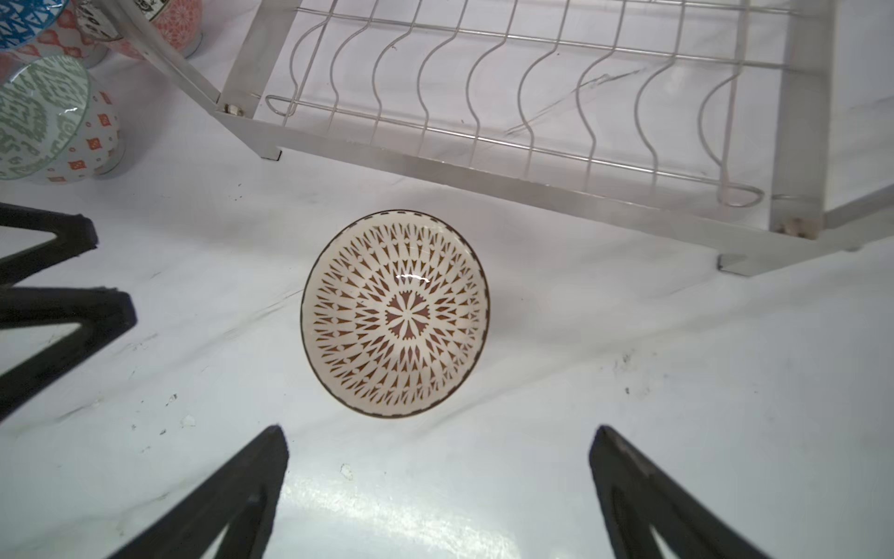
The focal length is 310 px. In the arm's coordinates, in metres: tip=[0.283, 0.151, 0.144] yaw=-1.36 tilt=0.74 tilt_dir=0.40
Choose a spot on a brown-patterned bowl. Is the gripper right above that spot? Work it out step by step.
Brown-patterned bowl: at (396, 303)
Going straight down, the gripper lands at: (463, 391)
Gap right in the image ≈ -0.046 m
Gap up in the image ≈ 0.058 m
Image right, in the arm's axes = (cos(yaw), sin(yaw)) = (cos(-1.36), sin(-1.36)) = (0.209, -0.978)
Image up, in the arm's axes = (-sin(yaw), cos(yaw)) = (0.978, 0.209)
Move = gap right · image right + gap up · image up = -0.046 · (0.209, -0.978) + 0.058 · (0.978, 0.209) = (0.047, 0.057) m
New position = tip + move = (0.283, 0.151) + (0.047, 0.057) = (0.330, 0.208) m
Distance to move = √(0.047² + 0.057²) = 0.074 m
Lined up (within 0.02 m)? 0.074 ≥ 0.02, so no
